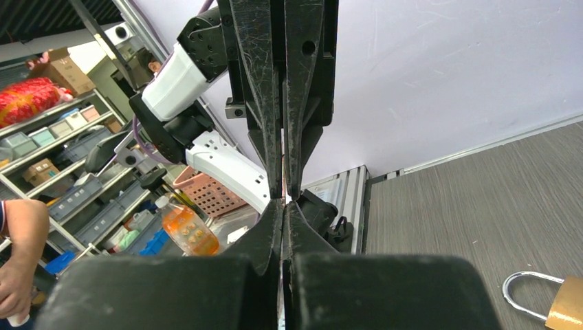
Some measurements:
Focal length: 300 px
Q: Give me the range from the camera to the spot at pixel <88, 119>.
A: I'd estimate 352.2 centimetres.
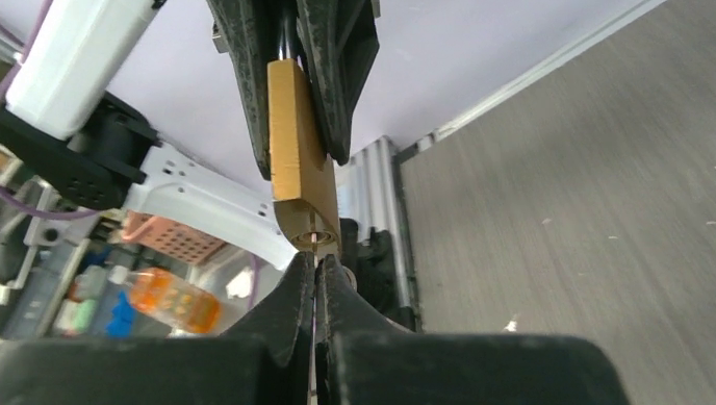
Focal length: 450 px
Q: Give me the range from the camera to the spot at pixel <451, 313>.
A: I'd estimate 51.5 centimetres.
